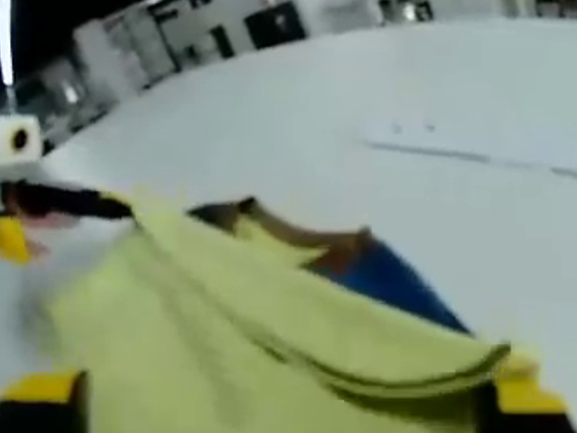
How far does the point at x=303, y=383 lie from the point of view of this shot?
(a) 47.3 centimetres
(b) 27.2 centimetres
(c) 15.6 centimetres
(c)
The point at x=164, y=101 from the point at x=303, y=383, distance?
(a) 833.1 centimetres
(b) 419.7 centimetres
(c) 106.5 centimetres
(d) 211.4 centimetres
(c)
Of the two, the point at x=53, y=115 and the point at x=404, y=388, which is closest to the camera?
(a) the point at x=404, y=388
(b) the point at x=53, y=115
(a)
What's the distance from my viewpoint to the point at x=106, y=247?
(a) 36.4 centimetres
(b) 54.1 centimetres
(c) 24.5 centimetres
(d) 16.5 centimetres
(a)
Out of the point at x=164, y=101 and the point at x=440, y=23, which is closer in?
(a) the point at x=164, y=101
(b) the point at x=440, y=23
(b)
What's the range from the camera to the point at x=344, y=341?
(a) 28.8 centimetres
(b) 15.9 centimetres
(b)
